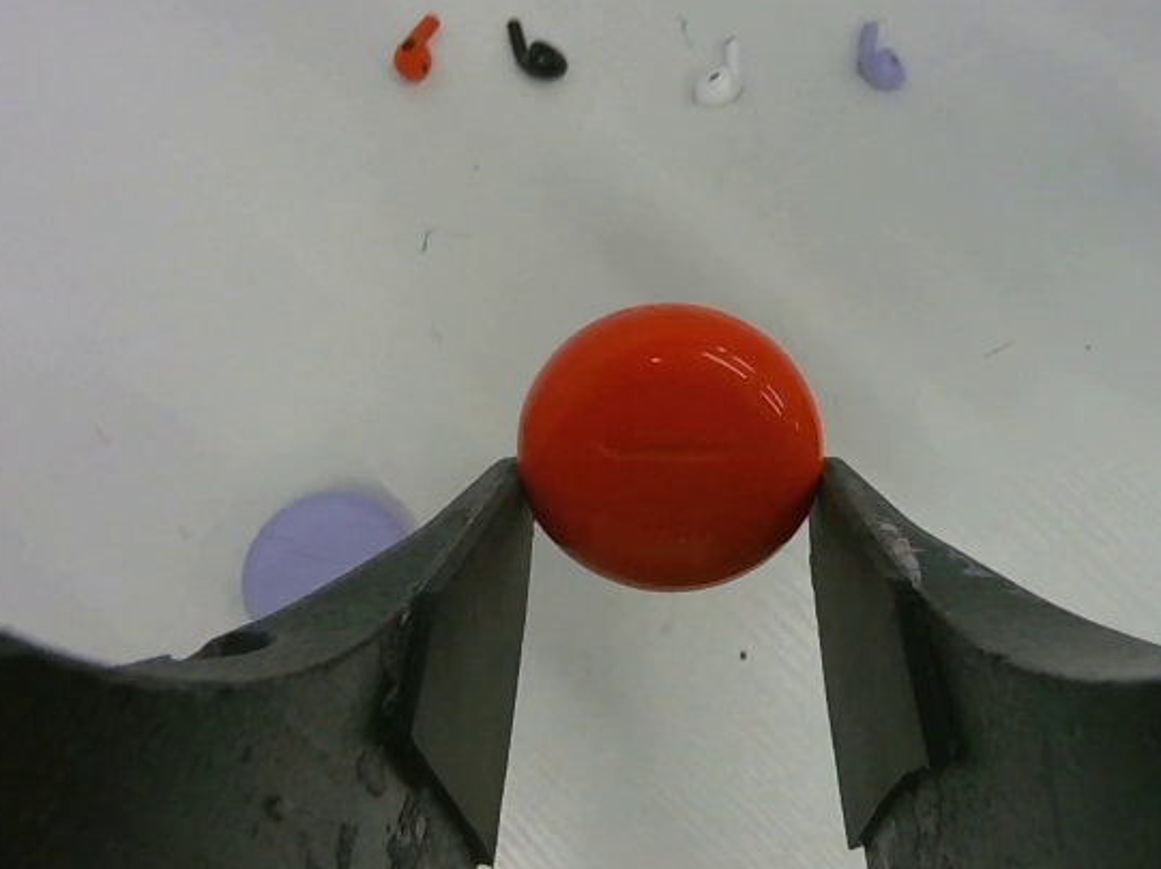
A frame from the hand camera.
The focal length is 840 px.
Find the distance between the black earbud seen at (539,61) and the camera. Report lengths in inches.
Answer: 12.7 in.
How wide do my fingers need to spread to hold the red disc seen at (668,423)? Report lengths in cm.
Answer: 4.6 cm.
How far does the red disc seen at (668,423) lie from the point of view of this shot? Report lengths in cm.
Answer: 12.4 cm.
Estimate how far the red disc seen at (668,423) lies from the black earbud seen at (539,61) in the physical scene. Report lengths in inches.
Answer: 9.5 in.
